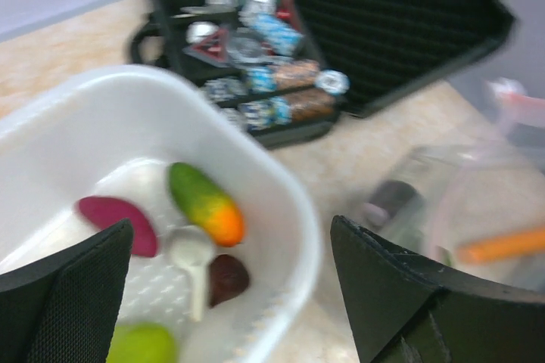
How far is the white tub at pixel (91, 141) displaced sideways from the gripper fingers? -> My estimate is 6.1 in left.
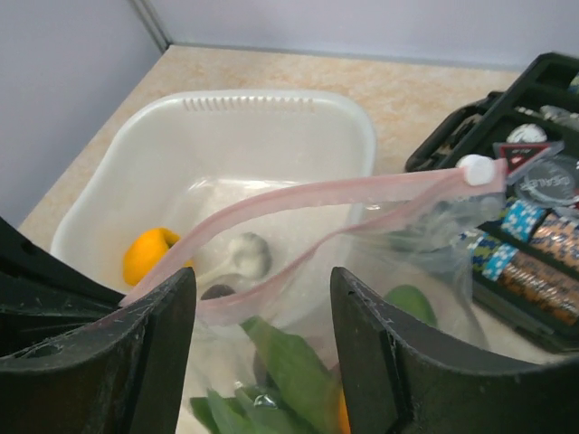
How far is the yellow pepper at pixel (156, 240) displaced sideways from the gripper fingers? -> My estimate is 5.7 in left.
